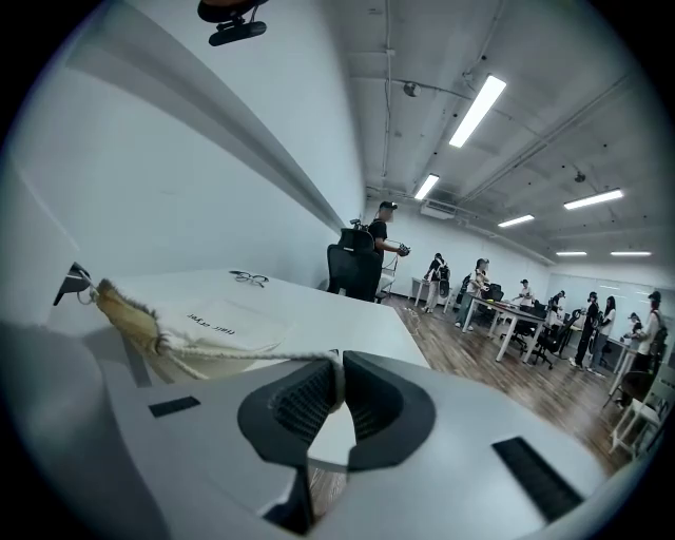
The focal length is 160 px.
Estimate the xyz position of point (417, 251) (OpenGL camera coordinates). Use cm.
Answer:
(253.1, 64.0, -493.4)

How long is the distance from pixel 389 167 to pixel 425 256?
118.45 inches

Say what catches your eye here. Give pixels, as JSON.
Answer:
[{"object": "cord", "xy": [244, 355]}, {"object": "gathered bag", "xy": [159, 333]}]

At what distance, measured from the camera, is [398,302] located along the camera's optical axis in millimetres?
4494

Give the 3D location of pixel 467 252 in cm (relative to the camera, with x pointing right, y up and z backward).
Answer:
(425.2, 61.4, -447.7)

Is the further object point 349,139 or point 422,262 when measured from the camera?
point 422,262

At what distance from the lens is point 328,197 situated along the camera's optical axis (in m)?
1.707

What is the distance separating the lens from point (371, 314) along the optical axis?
0.537m

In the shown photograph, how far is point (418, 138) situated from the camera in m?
2.233

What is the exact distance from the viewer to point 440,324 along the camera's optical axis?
10.366ft

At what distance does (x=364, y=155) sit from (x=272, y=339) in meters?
3.886

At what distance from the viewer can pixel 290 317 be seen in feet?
1.265

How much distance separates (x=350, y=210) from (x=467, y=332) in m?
3.689

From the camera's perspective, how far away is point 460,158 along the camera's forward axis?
92.64 inches

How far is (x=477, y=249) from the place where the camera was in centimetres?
436.6

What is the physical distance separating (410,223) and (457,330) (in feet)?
11.387

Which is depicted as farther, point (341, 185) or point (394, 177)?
point (394, 177)

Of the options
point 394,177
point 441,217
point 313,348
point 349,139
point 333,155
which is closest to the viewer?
point 313,348
